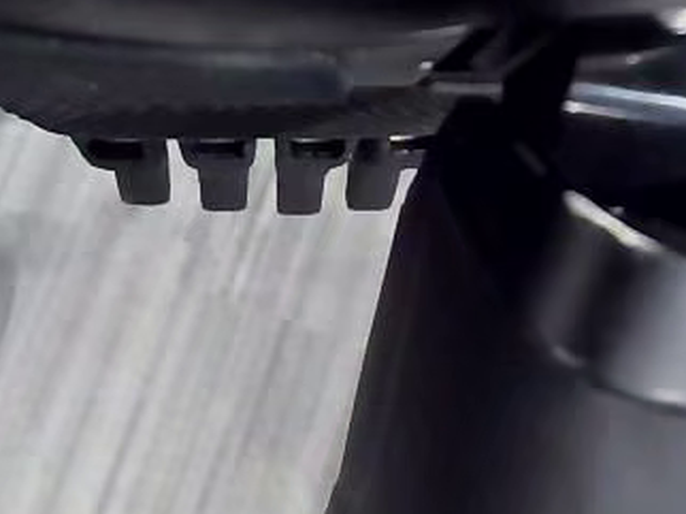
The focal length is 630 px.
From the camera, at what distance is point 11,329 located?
1.970ft

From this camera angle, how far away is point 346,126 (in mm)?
88

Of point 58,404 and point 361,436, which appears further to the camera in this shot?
point 58,404

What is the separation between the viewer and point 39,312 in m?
0.613

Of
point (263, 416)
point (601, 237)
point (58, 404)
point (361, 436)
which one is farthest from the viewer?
point (263, 416)

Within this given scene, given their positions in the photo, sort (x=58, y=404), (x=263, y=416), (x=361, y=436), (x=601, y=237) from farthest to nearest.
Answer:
1. (x=263, y=416)
2. (x=58, y=404)
3. (x=361, y=436)
4. (x=601, y=237)

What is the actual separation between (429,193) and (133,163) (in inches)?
3.33

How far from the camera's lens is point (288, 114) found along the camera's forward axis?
0.251 ft

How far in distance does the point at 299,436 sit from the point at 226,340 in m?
0.173

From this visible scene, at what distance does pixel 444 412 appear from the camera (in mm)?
52

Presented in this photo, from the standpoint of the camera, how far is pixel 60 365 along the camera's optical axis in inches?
24.85

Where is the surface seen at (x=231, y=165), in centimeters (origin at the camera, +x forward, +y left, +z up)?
(13.8, 2.5, 2.0)

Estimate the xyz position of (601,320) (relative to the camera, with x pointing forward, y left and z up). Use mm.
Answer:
(43, -16, -4)

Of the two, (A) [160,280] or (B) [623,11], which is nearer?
(B) [623,11]

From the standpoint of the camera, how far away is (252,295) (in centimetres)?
75.3

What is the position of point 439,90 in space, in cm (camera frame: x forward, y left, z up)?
(6.2, -0.9, 1.6)

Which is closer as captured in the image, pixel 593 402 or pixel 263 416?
pixel 593 402

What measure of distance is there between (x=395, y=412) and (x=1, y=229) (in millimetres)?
627

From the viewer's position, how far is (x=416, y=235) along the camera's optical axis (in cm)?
5.6

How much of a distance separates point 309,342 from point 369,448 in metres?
0.754

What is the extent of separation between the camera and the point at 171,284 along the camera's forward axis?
2.269 ft

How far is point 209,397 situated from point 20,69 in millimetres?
715
